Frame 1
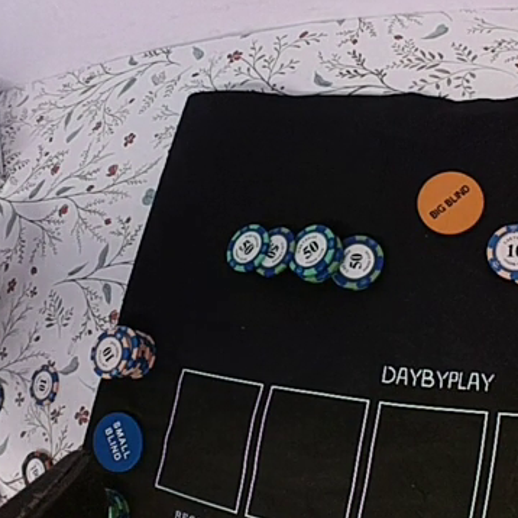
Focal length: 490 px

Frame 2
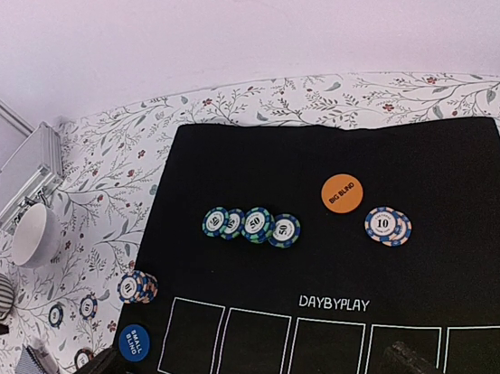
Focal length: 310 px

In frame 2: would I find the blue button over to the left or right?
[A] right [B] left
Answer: [B]
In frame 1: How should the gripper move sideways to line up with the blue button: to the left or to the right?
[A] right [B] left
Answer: [B]
